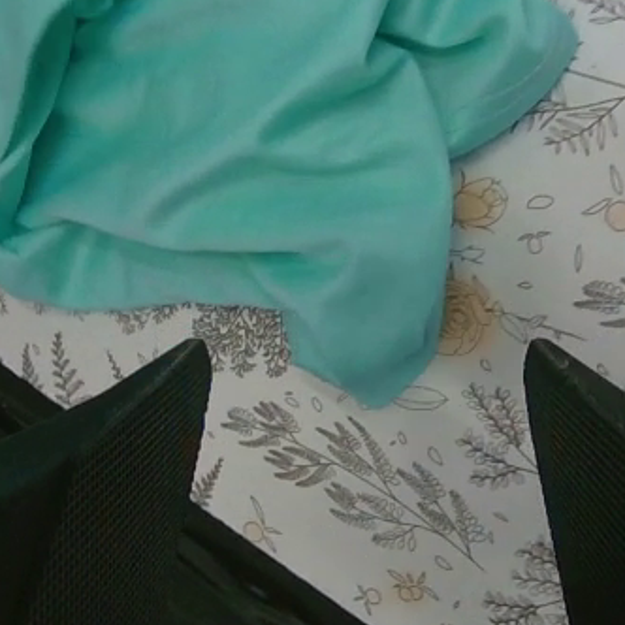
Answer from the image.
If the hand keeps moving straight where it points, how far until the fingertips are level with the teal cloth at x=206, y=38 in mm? 135
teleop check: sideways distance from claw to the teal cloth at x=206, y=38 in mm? left 55
